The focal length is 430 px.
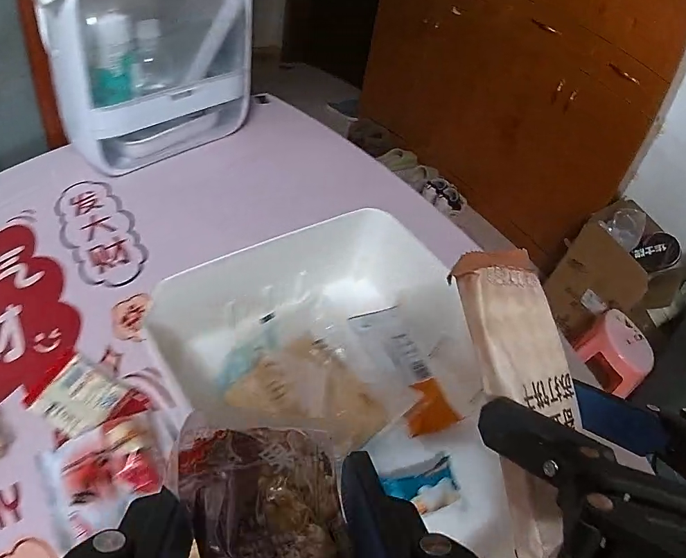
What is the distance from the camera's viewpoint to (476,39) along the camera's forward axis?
5.241 feet

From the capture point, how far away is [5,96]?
47.3 cm

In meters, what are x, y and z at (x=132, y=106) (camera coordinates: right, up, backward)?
(-0.243, 0.224, -0.450)

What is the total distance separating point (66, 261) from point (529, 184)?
1.766 meters

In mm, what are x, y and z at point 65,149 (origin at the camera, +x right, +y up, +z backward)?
(-426, 230, -558)

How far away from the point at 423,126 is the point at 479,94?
1.220ft

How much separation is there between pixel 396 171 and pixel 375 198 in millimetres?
1551

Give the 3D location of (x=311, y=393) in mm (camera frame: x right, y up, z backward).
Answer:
(-23, -87, -316)

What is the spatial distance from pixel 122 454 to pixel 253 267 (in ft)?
0.600

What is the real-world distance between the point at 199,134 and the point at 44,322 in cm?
35.9

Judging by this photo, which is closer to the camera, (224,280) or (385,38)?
(224,280)

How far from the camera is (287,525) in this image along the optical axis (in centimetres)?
8.6

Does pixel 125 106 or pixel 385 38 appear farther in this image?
pixel 385 38

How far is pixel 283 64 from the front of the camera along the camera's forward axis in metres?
3.001

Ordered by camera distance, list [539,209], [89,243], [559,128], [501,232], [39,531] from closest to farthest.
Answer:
[39,531] → [89,243] → [559,128] → [539,209] → [501,232]

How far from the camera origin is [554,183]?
1.610 metres

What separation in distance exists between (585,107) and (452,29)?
2.220 feet

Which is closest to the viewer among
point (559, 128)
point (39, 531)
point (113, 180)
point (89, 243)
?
point (39, 531)

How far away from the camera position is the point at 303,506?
0.294 ft

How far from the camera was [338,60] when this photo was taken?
2842 mm

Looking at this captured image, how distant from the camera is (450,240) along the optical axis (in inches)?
21.47

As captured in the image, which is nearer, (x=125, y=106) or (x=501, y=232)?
(x=125, y=106)

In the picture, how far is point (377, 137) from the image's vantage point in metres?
2.115
